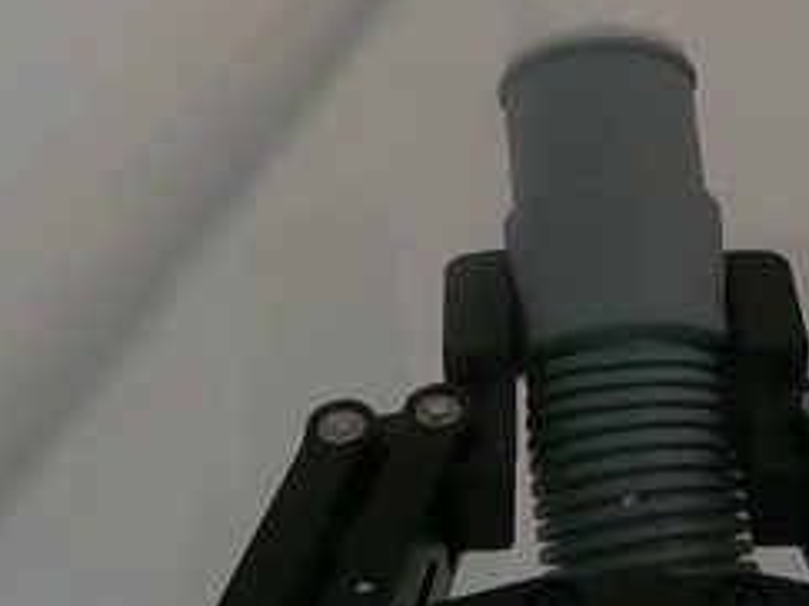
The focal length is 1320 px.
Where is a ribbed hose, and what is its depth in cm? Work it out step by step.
Location: (630, 434)
Edge pixels: (535, 463), (734, 452)
Size in the image = √((734 − 535)² + (463 − 452)²) = 199 px
Actual size ≈ 2.3 cm
Depth = focal length × actual size ÷ size in the image = 1320 × 2.3 ÷ 199 = 15.3 cm
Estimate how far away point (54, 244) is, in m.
0.25
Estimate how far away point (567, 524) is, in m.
0.15
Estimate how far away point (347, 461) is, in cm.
14.0
